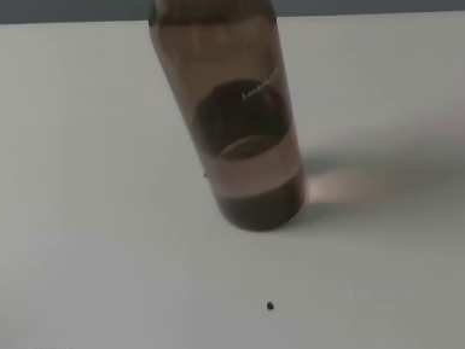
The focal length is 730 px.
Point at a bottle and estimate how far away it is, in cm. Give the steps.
Pixel: (211, 19)
Edge pixels: (171, 87), (279, 44)
Span in pixels = sqrt((279 - 171)**2 + (87 - 44)**2) = 116 px
Real span ~ 6.1 cm
Distance = focal length * real span / span in pixels = 730 * 6.1 / 116 = 38.4 cm
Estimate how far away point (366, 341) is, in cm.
44.3
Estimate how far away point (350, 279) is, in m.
0.468
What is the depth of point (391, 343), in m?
0.441
